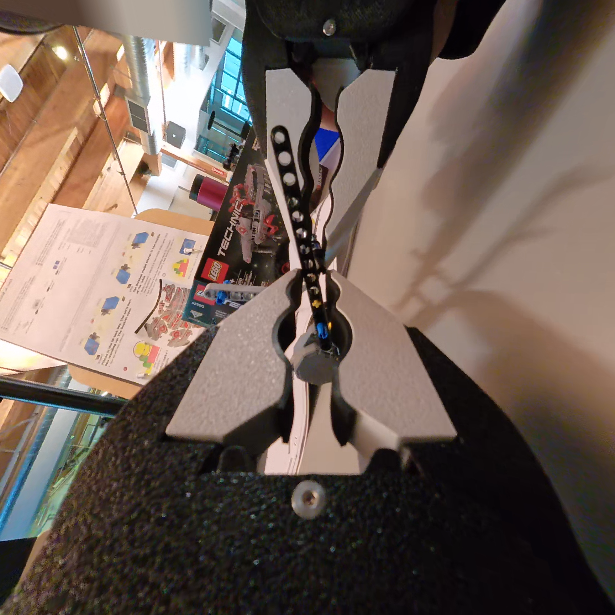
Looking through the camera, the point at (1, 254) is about 3443 mm away.
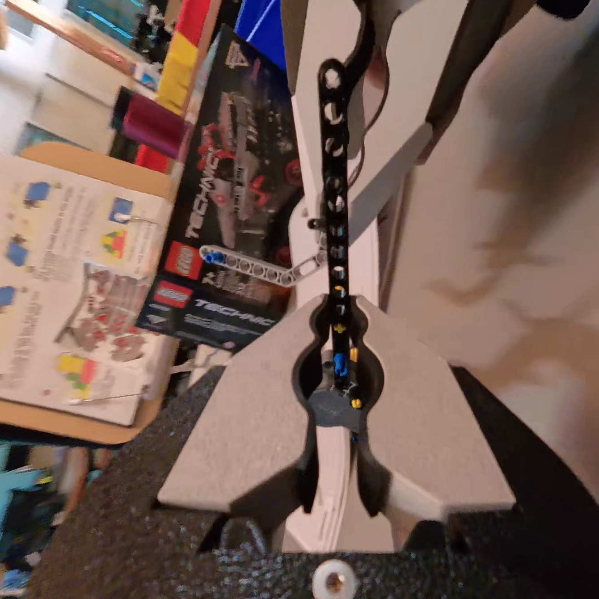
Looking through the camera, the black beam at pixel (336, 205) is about 113 mm away.
